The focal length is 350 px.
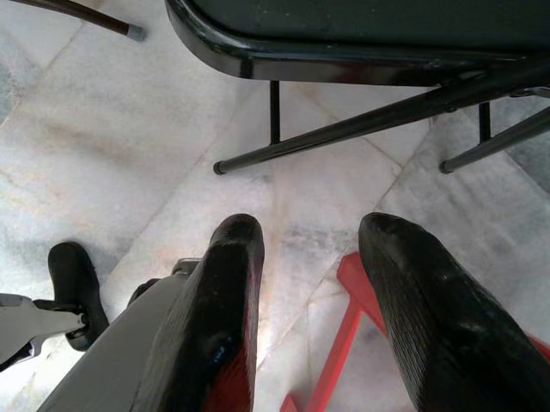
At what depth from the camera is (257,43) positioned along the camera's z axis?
225 millimetres

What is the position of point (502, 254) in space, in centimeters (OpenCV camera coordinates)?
(45.4, 10.5, 69.2)

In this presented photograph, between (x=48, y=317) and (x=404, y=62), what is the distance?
54.7 cm

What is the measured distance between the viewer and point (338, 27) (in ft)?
0.744

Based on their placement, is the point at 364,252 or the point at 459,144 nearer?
the point at 364,252

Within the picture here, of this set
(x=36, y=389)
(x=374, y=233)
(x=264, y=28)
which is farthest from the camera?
(x=36, y=389)

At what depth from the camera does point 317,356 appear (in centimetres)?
65.4

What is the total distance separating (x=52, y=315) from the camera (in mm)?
500

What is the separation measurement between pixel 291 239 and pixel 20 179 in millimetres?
505

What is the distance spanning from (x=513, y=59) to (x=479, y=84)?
0.080ft

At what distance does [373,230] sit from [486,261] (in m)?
0.726

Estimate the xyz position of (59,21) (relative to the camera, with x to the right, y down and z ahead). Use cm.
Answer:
(-39.8, -33.5, 63.7)

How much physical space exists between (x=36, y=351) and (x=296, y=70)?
49.7cm

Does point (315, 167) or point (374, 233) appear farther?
point (315, 167)

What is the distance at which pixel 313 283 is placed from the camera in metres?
0.655

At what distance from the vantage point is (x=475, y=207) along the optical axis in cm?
68.7

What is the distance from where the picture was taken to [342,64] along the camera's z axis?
0.237 meters

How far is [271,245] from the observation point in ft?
2.135

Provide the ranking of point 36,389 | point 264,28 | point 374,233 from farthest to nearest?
point 36,389 → point 264,28 → point 374,233

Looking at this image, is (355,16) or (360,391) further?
(360,391)

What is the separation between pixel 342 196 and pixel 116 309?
46.6 cm

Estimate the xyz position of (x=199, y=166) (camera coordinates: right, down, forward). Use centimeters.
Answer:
(-14.0, -6.6, 64.4)

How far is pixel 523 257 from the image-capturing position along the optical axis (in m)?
0.696
